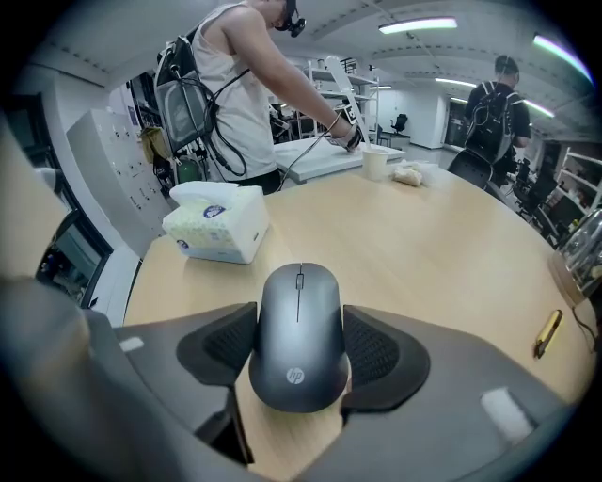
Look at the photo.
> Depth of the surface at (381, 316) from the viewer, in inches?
2.5
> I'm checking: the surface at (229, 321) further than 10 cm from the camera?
Nope.
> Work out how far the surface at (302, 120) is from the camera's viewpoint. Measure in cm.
251.1
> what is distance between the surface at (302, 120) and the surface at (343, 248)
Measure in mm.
3376
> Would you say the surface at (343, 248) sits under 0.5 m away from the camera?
Yep.
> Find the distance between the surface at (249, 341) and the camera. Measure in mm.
77
